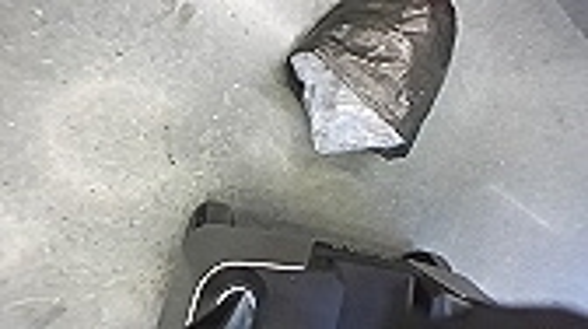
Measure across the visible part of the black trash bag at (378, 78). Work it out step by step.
Actual size ≈ 29.6 cm
Edges: (295, 78), (442, 78)
Apparent size = 442 − 295 = 147 px
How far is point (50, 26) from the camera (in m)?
0.56
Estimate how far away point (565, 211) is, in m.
1.15
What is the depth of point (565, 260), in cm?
119.6
